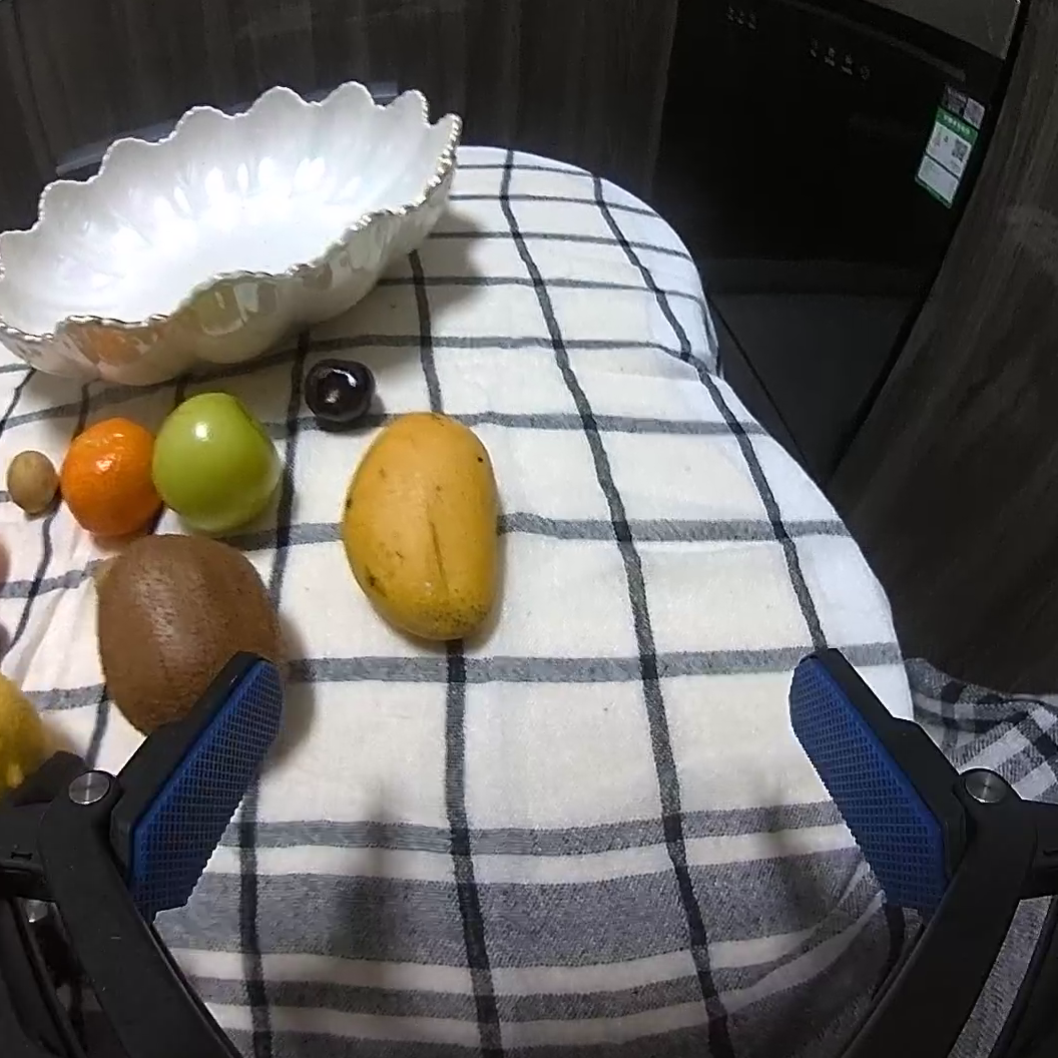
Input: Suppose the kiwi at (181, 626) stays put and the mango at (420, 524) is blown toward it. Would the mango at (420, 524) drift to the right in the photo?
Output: No.
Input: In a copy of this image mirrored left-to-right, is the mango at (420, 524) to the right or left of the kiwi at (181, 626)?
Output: Left.
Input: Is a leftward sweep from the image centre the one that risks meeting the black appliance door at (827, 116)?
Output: No.
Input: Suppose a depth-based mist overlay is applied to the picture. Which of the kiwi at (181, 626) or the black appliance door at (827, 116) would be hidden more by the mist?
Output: The black appliance door.
